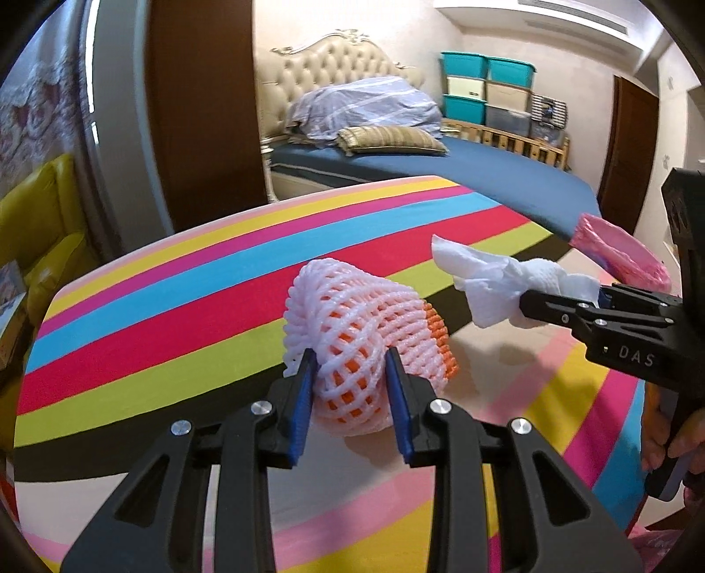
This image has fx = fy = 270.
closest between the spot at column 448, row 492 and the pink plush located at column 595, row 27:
not in frame
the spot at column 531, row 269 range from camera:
149 mm
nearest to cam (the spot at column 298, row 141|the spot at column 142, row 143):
the spot at column 142, row 143
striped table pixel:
column 176, row 287
